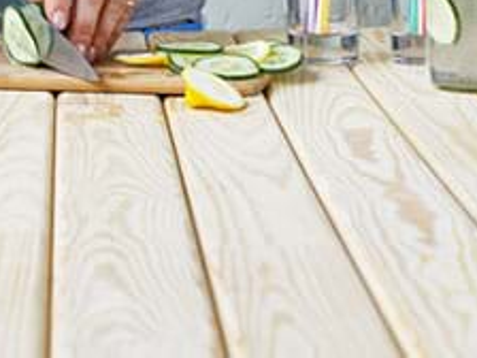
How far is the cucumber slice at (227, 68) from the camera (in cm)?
151.0
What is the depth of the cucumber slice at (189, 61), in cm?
153.5
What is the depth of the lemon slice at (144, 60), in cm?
155.6
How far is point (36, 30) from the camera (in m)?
1.538
